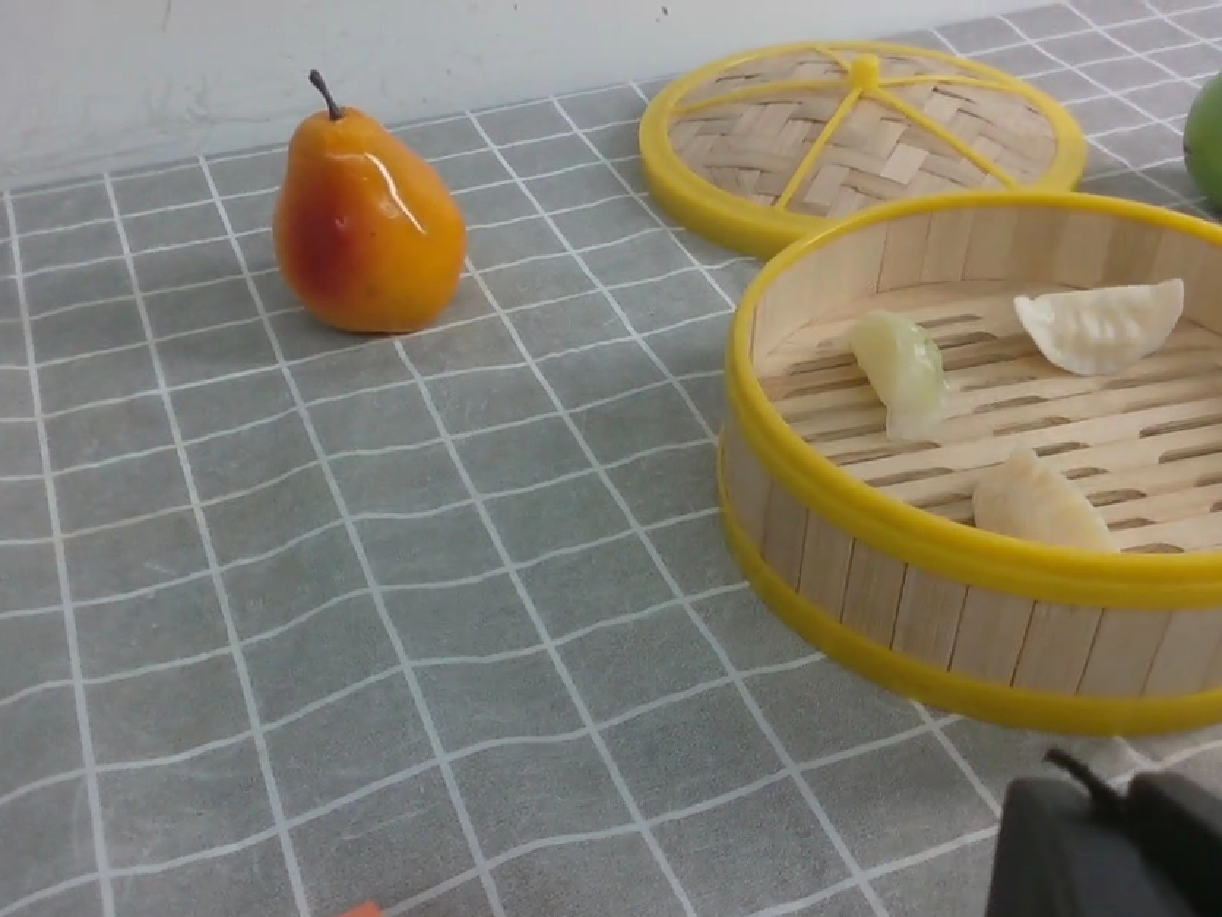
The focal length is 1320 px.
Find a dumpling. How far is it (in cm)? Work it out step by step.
Pixel: (1095, 326)
Edge pixels: (1033, 339), (1177, 322)
Apparent span = sqrt((1177 - 1033)^2 + (339 - 322)^2) = 145 px
Real span ≈ 5.0 cm
Distance = focal length * real span / apparent span = 1320 * 5.0 / 145 = 45.5 cm
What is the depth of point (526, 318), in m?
0.575
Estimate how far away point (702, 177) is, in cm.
62.8
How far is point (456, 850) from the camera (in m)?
0.366
